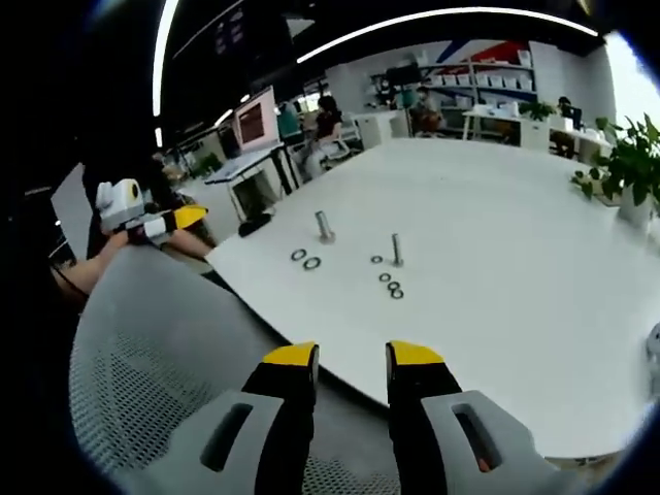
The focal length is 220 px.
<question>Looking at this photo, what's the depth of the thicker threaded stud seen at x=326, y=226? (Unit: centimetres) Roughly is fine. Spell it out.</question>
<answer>forty-five centimetres</answer>
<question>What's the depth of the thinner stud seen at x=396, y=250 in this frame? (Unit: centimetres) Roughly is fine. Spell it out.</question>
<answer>thirty-four centimetres</answer>
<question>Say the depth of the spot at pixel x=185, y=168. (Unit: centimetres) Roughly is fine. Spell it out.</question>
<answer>three hundred sixty-four centimetres</answer>
